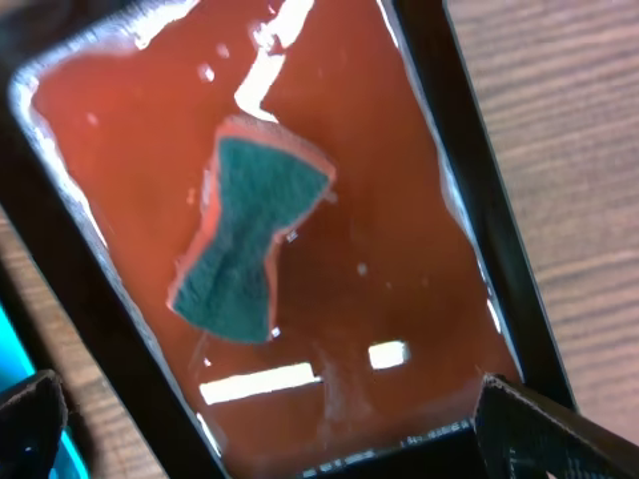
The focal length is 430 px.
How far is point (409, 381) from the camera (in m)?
0.22
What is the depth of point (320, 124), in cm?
19.3
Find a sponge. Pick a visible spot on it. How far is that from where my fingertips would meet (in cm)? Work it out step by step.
Where the fingertips would meet: at (266, 396), depth ≈ 9.5 cm
Sponge: at (241, 240), depth ≈ 18.5 cm
Ahead = object depth − fingertip depth = 18.5 − 9.5 = 9.0 cm
Right of the fingertips ≈ -1.1 cm
Down from the fingertips ≈ -3.4 cm
Total distance = √(ahead² + right² + down²) = √(9.0² + (-1.1)² + (-3.4)²) = 9.7 cm
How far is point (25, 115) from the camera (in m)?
0.20
